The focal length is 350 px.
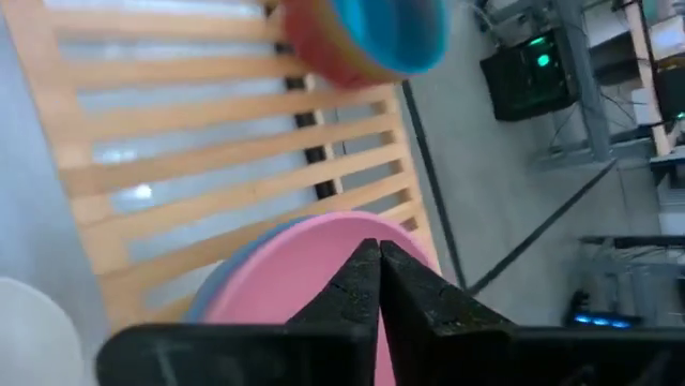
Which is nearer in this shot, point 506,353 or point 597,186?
point 506,353

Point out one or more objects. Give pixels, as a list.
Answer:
- light pink bowl (300, 279)

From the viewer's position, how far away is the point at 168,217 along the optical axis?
7.67 inches

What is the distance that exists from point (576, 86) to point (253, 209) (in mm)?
2624

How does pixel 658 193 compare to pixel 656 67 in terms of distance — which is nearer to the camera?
pixel 656 67

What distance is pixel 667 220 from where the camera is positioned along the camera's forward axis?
16.223ft

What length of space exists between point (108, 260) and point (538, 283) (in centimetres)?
301.3

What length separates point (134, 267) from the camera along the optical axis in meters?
0.18

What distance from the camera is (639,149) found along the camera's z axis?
222.6cm

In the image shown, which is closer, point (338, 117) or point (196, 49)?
point (196, 49)

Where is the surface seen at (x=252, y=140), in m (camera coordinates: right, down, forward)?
(-0.063, -0.036, 0.231)

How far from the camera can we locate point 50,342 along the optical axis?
0.815 feet

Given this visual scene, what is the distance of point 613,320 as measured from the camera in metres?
2.57

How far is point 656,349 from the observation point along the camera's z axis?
0.114ft

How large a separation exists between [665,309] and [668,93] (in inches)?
61.30

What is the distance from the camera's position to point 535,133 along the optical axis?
2917mm

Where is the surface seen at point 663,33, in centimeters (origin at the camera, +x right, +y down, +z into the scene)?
(187.8, -96.3, 205.2)

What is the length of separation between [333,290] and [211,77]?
19.5 cm
